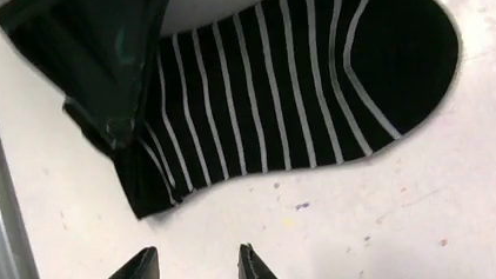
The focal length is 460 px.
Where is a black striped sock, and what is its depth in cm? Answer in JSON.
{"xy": [319, 74], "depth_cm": 21.3}
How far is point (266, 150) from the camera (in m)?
0.23
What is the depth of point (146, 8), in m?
0.19
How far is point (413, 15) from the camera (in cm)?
19.4
